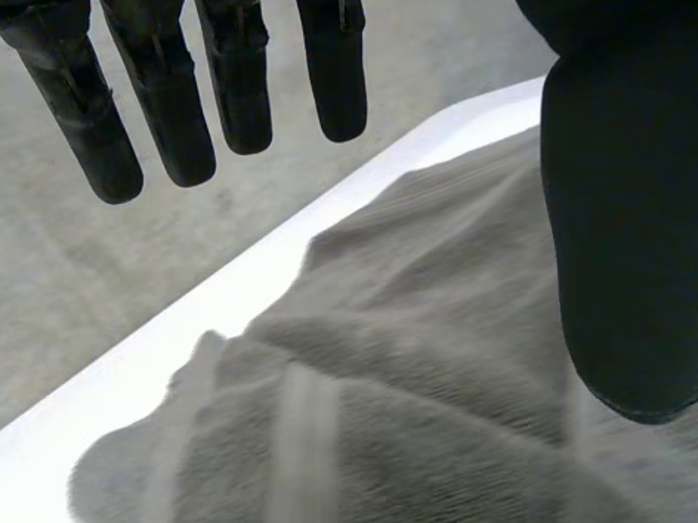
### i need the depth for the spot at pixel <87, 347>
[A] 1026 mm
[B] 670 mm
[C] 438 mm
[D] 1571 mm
B

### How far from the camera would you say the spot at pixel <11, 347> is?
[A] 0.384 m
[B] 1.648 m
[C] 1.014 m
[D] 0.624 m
D

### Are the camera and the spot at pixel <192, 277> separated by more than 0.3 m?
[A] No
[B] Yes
B

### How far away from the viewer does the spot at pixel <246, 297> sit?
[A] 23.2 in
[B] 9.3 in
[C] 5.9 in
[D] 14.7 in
A

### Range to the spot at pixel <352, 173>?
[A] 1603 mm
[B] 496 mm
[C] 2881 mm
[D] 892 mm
D

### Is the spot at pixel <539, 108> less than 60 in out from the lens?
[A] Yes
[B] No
A

